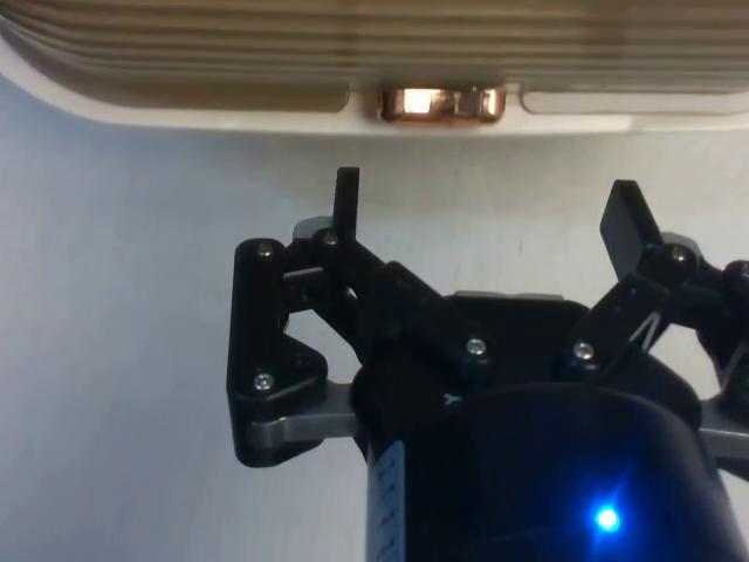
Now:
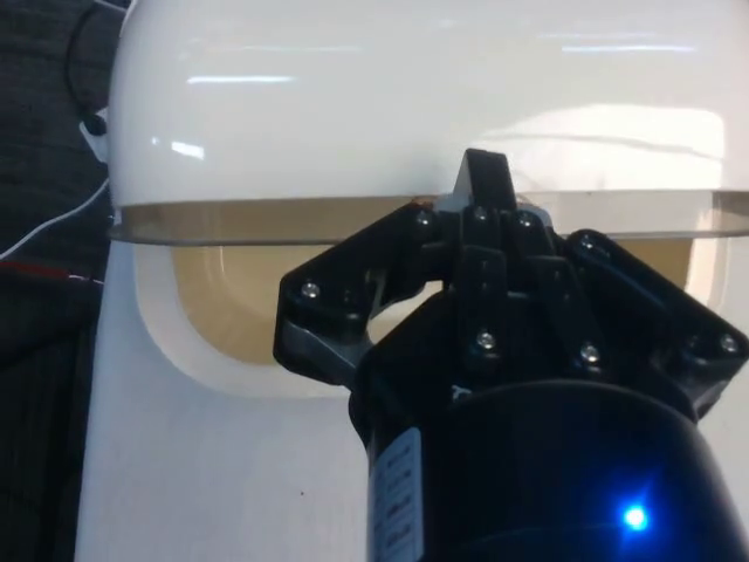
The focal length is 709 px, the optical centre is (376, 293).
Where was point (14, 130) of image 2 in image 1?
out of view
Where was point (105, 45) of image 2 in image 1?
out of view
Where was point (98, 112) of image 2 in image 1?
out of view
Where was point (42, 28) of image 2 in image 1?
out of view
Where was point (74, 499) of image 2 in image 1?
out of view
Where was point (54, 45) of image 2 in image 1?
out of view
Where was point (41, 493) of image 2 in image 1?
out of view
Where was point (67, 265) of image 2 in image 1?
out of view
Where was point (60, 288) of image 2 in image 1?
out of view
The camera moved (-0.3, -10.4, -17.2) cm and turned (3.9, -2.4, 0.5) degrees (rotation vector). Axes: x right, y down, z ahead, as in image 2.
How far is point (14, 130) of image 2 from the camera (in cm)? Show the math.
Same point in image 1: out of view, so can't triangulate
Depth by eye: about 133.2 cm
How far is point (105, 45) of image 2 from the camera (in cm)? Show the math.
Same point in image 1: out of view, so can't triangulate
Depth by eye: about 129.0 cm
